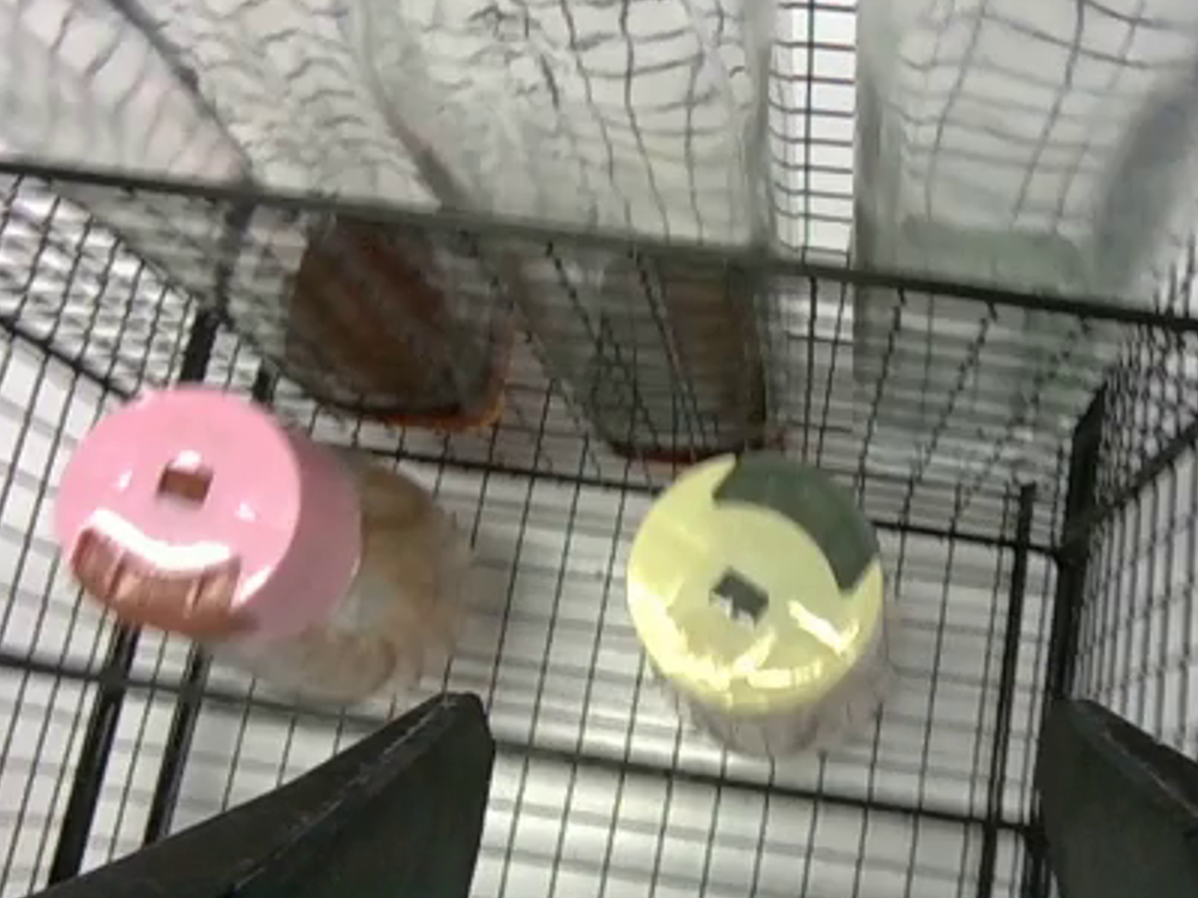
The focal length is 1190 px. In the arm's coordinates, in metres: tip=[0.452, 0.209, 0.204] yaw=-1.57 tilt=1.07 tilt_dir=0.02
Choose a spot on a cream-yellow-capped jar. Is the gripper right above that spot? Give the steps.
Cream-yellow-capped jar: at (758, 596)
Where the gripper would land: (791, 772)
Offset right in the picture ≈ -0.003 m
Offset up in the picture ≈ 0.026 m
Picture right, in the arm's axes = (cos(yaw), sin(yaw)) = (cos(-1.57), sin(-1.57)) = (0.001, -1.000)
Picture up, in the arm's axes = (-sin(yaw), cos(yaw)) = (1.000, 0.001)
Move = offset right × picture right + offset up × picture up = -0.003 × (0.001, -1.000) + 0.026 × (1.000, 0.001) = (0.026, 0.003) m
Goal = tip + move = (0.452, 0.209) + (0.026, 0.003) = (0.478, 0.212) m
Length of the move = √(0.026² + 0.003²) = 0.026 m
Lined up (within 0.02 m)? 0.026 ≥ 0.02, so no
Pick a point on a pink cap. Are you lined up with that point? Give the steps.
Pink cap: at (205, 521)
Where the gripper would land: (791, 772)
Offset right in the picture ≈ -0.105 m
Offset up in the picture ≈ 0.040 m
Picture right, in the arm's axes = (cos(yaw), sin(yaw)) = (cos(-1.57), sin(-1.57)) = (0.001, -1.000)
Picture up, in the arm's axes = (-sin(yaw), cos(yaw)) = (1.000, 0.001)
Move = offset right × picture right + offset up × picture up = -0.105 × (0.001, -1.000) + 0.040 × (1.000, 0.001) = (0.040, 0.105) m
Goal = tip + move = (0.452, 0.209) + (0.040, 0.105) = (0.492, 0.314) m
Length of the move = √(0.040² + 0.105²) = 0.112 m
Lined up (within 0.02 m)? 0.112 ≥ 0.02, so no
